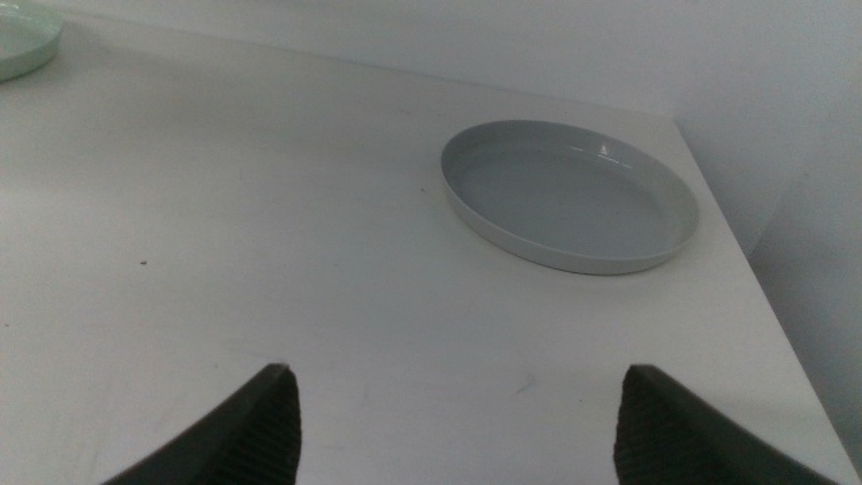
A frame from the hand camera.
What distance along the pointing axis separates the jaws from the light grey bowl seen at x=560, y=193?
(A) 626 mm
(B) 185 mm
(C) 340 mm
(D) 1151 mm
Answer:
(C) 340 mm
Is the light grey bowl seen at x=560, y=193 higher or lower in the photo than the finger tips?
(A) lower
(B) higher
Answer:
(B) higher
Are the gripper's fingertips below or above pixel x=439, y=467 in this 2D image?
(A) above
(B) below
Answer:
(A) above
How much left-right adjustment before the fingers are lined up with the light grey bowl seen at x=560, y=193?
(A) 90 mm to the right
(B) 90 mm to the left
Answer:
(A) 90 mm to the right
